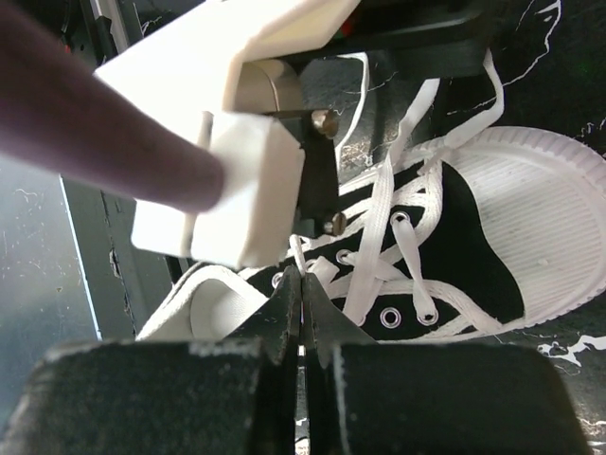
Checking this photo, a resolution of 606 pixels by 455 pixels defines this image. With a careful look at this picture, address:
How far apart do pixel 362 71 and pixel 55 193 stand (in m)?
0.353

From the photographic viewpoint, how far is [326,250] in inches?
6.73

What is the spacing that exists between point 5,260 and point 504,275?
56.2cm

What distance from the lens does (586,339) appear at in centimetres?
16.8

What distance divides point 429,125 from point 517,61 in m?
0.049

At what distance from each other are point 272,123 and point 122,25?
1.147 feet

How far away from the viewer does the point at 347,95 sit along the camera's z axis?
0.728 feet

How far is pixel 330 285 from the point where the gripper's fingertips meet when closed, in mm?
18

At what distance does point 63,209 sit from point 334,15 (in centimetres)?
39.8

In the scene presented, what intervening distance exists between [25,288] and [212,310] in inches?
13.56

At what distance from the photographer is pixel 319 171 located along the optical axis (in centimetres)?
8.7

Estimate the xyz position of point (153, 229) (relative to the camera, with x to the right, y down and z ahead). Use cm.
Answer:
(-3.6, 0.0, 8.8)

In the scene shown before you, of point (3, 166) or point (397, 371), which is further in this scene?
point (3, 166)

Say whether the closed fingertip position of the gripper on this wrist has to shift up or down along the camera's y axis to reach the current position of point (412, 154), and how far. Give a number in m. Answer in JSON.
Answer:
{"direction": "up", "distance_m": 0.055}

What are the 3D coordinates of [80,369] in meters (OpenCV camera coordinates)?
(-0.020, 0.012, 0.033)

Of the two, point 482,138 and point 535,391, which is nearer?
point 535,391

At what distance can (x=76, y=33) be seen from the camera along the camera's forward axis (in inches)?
13.80

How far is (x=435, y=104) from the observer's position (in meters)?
0.196

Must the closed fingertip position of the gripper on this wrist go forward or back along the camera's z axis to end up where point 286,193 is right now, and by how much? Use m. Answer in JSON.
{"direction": "back", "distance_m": 0.071}

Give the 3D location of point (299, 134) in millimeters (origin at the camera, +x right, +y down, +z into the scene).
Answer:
(-2, -21, 79)

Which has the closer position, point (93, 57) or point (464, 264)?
point (464, 264)

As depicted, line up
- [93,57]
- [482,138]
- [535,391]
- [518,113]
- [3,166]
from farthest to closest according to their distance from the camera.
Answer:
[3,166], [93,57], [518,113], [482,138], [535,391]

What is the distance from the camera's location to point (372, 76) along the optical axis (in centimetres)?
21.4

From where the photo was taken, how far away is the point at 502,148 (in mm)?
147

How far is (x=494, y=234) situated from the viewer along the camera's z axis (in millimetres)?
148

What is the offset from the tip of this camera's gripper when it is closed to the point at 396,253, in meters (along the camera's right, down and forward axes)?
(0.040, -0.010, 0.011)

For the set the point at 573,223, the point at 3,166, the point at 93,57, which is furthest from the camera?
the point at 3,166
